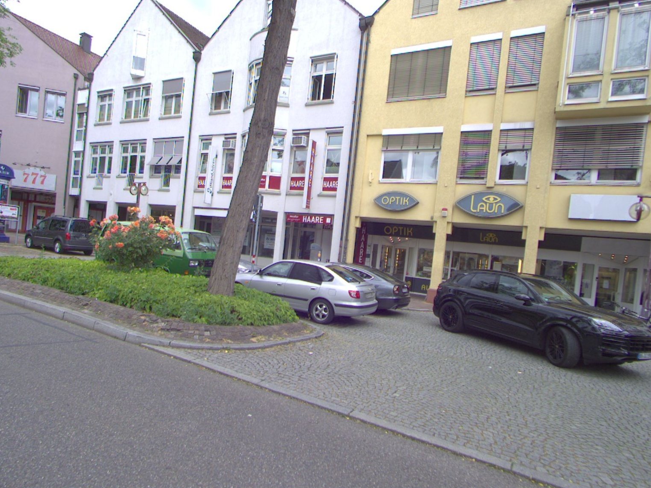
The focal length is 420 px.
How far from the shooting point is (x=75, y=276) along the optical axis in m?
8.42

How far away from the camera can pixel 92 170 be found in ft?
94.5

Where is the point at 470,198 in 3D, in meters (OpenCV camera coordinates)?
(5.52, -1.66, 16.58)

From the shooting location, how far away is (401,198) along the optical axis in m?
17.8

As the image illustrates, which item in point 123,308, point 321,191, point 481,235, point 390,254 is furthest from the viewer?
point 390,254

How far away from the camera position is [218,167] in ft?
75.1

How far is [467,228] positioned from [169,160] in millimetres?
16942

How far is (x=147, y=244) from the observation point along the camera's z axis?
9.14 metres

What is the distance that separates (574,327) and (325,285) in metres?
5.18

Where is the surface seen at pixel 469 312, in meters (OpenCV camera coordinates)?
(3.56, 1.65, 10.66)

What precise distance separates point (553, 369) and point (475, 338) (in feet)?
8.06

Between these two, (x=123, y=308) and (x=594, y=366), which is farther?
(x=594, y=366)

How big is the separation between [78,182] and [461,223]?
27.5m

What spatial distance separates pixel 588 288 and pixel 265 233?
16653 mm

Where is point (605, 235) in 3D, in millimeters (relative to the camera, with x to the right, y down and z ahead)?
(10158, -288, 15962)

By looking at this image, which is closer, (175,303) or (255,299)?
(175,303)

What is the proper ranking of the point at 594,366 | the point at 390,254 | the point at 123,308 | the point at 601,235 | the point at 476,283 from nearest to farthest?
the point at 123,308, the point at 594,366, the point at 476,283, the point at 601,235, the point at 390,254

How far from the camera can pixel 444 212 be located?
16980 millimetres

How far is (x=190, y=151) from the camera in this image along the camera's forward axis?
23.9 metres

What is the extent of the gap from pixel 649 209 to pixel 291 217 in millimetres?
13596

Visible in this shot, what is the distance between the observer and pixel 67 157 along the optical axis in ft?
103

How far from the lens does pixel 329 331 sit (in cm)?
931

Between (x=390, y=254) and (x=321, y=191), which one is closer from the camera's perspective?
(x=321, y=191)
